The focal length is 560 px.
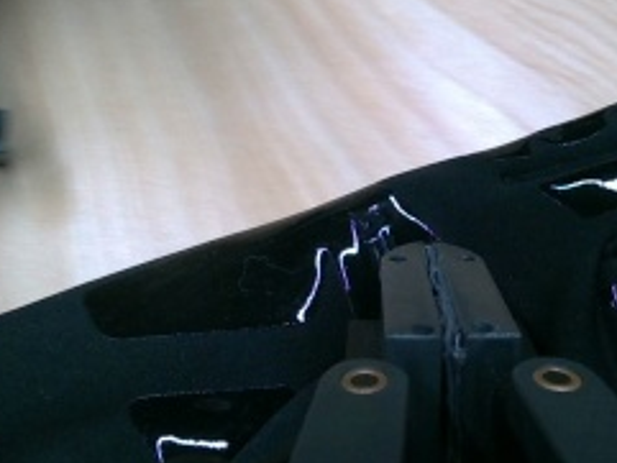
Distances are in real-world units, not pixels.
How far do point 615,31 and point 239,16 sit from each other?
0.105 m

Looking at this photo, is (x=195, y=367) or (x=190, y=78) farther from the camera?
(x=190, y=78)

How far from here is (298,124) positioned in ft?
0.472

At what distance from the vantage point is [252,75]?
0.504 feet

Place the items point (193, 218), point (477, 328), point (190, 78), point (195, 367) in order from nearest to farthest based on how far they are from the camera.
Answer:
point (477, 328)
point (195, 367)
point (193, 218)
point (190, 78)

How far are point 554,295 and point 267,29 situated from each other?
0.110 m

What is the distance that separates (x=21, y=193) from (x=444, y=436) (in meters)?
0.122

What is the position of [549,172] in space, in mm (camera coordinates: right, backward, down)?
(49, -109, -12)

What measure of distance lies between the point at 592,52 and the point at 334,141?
7.3 centimetres

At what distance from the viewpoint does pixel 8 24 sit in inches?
7.03

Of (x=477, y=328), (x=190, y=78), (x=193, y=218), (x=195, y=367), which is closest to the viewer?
(x=477, y=328)

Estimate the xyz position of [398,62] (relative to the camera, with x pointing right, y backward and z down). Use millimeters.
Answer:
(24, -148, -45)

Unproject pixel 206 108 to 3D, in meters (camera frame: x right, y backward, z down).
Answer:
(-0.026, -0.151, -0.032)

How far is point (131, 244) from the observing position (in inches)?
5.35

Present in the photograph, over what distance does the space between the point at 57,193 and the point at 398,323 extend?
0.104m

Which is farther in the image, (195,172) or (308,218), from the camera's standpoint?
(195,172)

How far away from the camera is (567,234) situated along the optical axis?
0.100m

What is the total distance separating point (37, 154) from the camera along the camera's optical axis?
0.153 meters

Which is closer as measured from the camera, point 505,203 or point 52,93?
point 505,203

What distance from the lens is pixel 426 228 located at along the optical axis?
0.108m

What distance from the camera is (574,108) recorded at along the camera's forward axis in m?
0.132

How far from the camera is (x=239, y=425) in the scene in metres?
0.094

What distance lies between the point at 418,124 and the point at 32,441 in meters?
0.104
